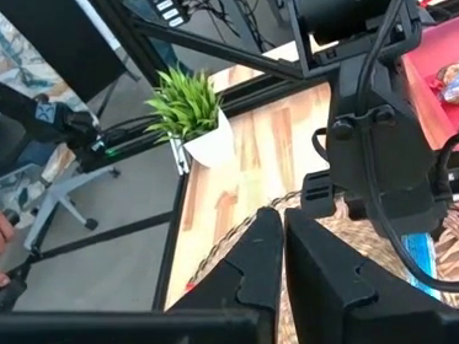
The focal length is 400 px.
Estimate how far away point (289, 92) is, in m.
0.698
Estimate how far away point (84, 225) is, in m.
2.208
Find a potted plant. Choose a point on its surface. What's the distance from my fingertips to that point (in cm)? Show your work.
Where the fingertips would meet: at (289, 228), depth ≈ 10.9 cm
Potted plant: at (186, 101), depth ≈ 58.5 cm
Forward = object depth - fingertip depth = 58.5 - 10.9 = 47.6 cm
Right of the fingertips ≈ -10.4 cm
Down from the fingertips ≈ -10.5 cm
Distance = sqrt(forward^2 + right^2 + down^2) = sqrt(47.6^2 + (-10.4)^2 + (-10.5)^2) = 49.8 cm
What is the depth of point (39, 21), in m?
2.849
